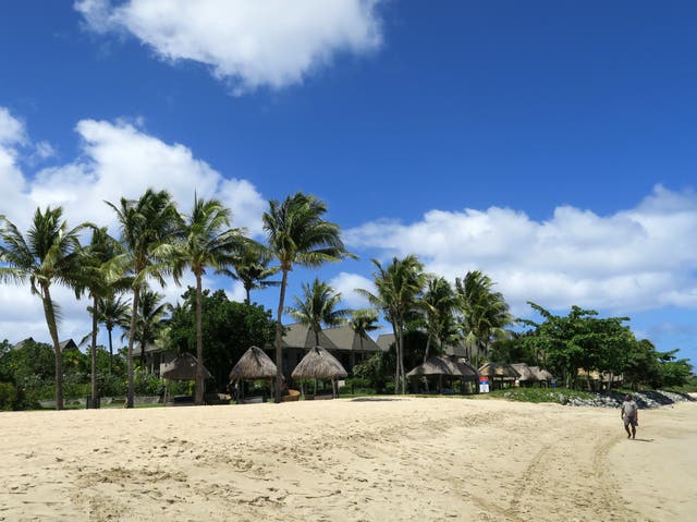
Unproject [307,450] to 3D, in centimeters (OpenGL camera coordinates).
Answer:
(-82, -381, -1043)

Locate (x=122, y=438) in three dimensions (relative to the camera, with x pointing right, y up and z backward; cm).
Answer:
(-423, -332, -971)

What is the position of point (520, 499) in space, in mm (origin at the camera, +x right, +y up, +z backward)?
(2864, -3982, -8664)

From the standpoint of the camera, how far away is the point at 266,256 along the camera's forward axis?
25.1 m

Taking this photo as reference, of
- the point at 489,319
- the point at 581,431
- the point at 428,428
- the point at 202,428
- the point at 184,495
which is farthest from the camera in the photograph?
the point at 489,319

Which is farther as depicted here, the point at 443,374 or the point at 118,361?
the point at 118,361

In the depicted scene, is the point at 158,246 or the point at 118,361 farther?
the point at 118,361

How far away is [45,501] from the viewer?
5961mm

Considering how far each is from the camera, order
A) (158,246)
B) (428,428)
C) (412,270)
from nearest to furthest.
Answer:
(428,428)
(158,246)
(412,270)

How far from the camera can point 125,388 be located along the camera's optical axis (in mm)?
36812

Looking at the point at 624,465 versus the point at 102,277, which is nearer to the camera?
the point at 624,465

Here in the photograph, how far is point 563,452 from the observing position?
1430 cm

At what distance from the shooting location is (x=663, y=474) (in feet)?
39.3

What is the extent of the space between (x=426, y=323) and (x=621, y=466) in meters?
27.1

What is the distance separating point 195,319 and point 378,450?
981 inches

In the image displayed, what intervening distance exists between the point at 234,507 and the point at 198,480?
1.13 m

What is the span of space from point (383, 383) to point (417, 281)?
1066 centimetres

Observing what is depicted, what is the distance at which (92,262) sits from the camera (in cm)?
2491

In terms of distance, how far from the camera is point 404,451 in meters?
11.5

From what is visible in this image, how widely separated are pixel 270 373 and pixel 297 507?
2044 centimetres

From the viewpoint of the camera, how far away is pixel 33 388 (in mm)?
31453

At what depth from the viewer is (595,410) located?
29750mm

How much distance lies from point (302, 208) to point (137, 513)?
19.1m
